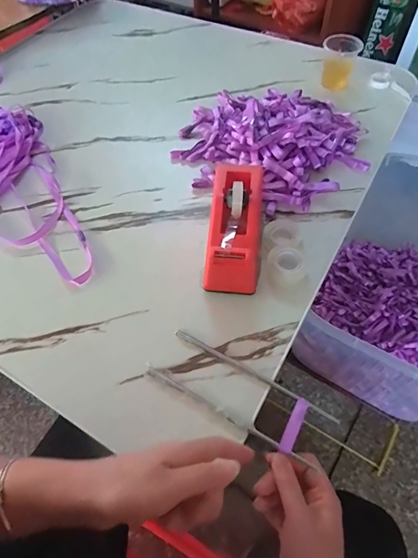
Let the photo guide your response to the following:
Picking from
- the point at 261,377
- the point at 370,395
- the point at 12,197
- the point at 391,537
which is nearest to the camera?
the point at 261,377

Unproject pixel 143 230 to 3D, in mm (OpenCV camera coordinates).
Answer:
(-88, -66, 477)

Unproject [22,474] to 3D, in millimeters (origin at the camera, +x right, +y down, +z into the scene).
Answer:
(-132, 138, 250)

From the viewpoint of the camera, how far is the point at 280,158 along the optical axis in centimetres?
50.2

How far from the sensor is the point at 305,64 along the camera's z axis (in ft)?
2.312

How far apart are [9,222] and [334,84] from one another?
586 mm

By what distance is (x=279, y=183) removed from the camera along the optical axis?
492mm

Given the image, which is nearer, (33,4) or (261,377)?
(261,377)

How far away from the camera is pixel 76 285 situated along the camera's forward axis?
42.3cm

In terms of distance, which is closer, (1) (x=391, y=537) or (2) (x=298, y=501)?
(2) (x=298, y=501)

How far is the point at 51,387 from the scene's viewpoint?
1.273 feet

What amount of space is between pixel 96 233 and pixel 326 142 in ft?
1.175

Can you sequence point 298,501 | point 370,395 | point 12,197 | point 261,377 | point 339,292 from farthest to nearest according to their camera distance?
point 339,292
point 370,395
point 12,197
point 261,377
point 298,501

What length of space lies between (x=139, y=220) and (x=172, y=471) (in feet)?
1.080

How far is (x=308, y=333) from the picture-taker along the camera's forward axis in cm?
76.2

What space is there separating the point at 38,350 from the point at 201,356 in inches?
7.02

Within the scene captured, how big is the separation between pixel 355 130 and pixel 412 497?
93.2cm

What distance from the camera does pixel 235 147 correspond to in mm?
517

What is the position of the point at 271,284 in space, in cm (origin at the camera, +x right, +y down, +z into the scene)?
(7.6, 0.7, 42.8)

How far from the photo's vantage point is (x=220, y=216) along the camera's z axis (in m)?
0.405

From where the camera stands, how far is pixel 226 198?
0.407m

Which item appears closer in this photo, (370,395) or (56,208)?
(56,208)

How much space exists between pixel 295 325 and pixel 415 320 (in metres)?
0.467
